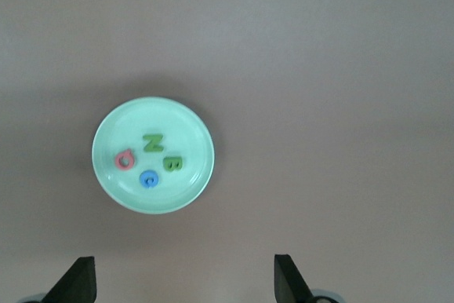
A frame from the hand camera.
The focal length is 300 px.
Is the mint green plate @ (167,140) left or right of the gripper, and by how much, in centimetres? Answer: left: 4.9
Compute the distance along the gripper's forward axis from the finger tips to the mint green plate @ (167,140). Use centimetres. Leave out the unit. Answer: 35.2
